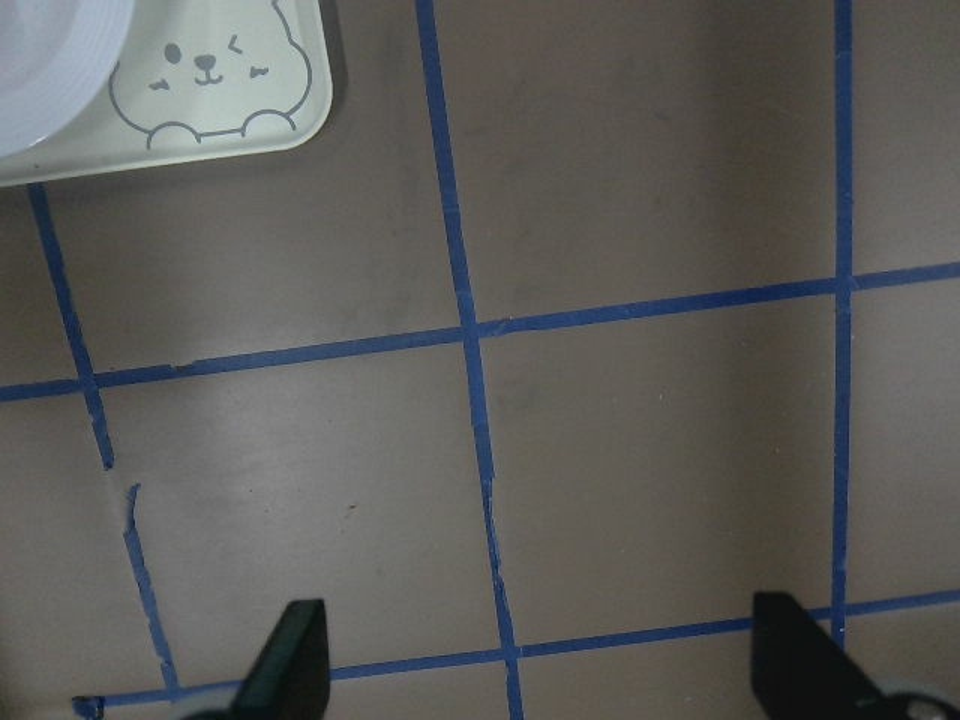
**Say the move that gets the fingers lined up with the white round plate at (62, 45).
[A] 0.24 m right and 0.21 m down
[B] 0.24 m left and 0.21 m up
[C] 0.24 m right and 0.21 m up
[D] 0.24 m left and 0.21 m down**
B

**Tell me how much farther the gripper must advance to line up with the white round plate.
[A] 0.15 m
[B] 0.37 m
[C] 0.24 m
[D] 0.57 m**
C

